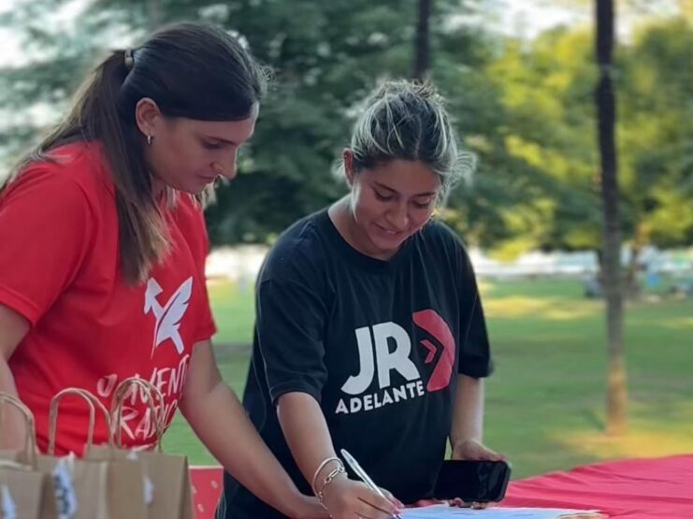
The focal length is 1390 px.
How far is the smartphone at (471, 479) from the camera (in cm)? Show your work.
Edge pixels: (435, 481), (509, 482)
Physical size across the line of sight ≈ 15.4 cm
Size in pixels = sqrt((509 - 435)^2 + (482 - 481)^2) = 74 px
Distance from the camera = focal length * physical size / size in pixels = 1390 * 15.4 / 74 = 289.3 cm
